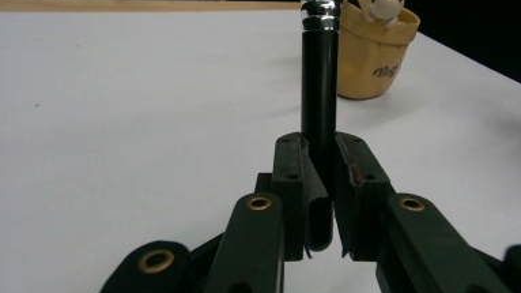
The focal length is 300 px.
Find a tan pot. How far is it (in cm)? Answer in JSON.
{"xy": [373, 45], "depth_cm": 25.6}
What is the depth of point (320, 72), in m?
0.09
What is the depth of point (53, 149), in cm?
16.7
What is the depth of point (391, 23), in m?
0.24
